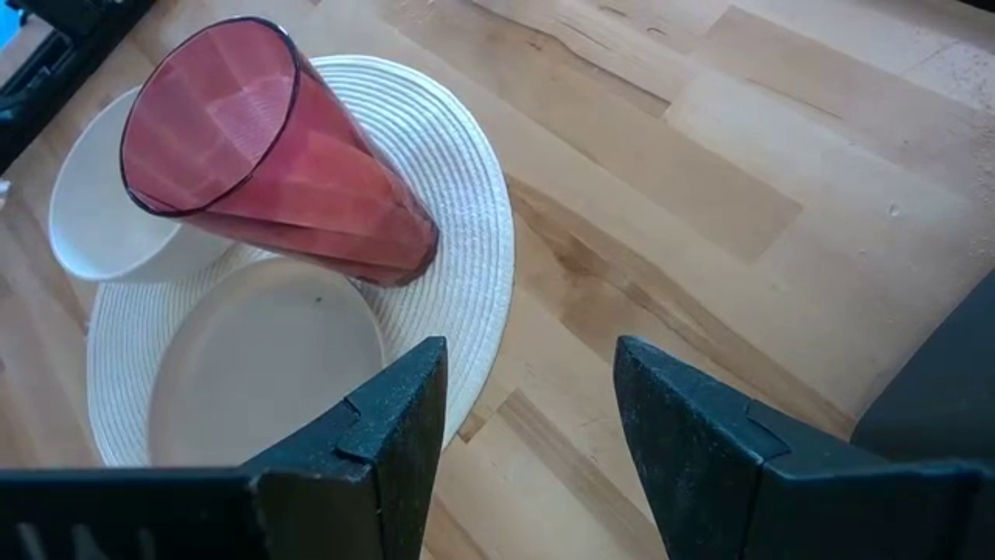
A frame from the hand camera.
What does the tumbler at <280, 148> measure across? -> 7.9 centimeters.
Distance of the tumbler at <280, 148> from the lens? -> 18.6 centimeters.
